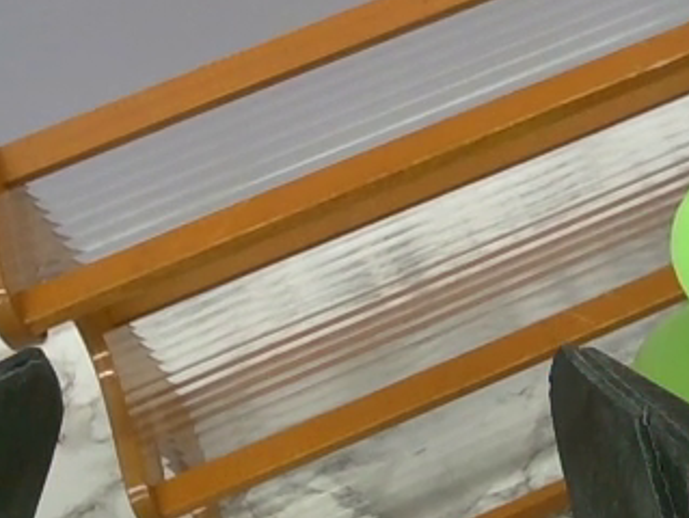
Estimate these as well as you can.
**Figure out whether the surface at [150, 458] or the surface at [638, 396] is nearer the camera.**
The surface at [638, 396].

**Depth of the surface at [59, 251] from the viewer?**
Approximately 404 mm.

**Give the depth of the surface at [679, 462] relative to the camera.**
Approximately 96 mm.

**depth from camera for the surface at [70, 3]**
Approximately 547 mm.

